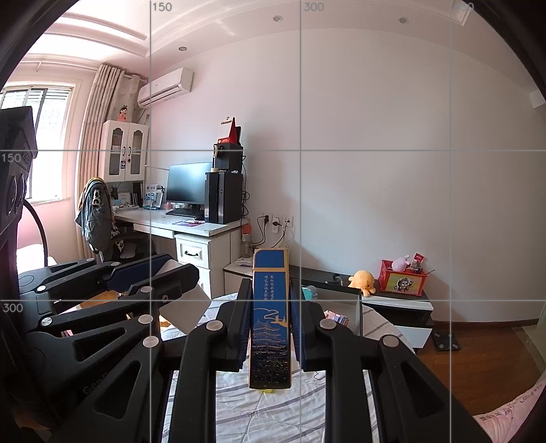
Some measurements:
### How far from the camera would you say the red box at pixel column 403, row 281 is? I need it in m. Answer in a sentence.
Relative to the camera, the red box at pixel column 403, row 281 sits at a depth of 1.2 m.

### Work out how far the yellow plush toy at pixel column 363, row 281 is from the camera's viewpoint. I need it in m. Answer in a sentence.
The camera is separated from the yellow plush toy at pixel column 363, row 281 by 1.2 m.

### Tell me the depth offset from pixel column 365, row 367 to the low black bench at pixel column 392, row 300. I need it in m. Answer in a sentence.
Measured from the camera, the low black bench at pixel column 392, row 300 sits behind pixel column 365, row 367 by 1.1 m.

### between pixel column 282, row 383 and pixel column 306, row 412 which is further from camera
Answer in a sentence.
From the camera's viewpoint, the farther of pixel column 282, row 383 and pixel column 306, row 412 is pixel column 306, row 412.

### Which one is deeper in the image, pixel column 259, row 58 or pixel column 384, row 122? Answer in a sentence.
Of pixel column 384, row 122 and pixel column 259, row 58, the more distant from the viewpoint is pixel column 259, row 58.

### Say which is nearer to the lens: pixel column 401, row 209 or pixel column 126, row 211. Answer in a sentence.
In this photo, of pixel column 401, row 209 and pixel column 126, row 211, the one closer to the camera is pixel column 401, row 209.

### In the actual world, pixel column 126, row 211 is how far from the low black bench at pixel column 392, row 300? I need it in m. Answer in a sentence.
Pixel column 126, row 211 and the low black bench at pixel column 392, row 300 are 2.5 m apart.

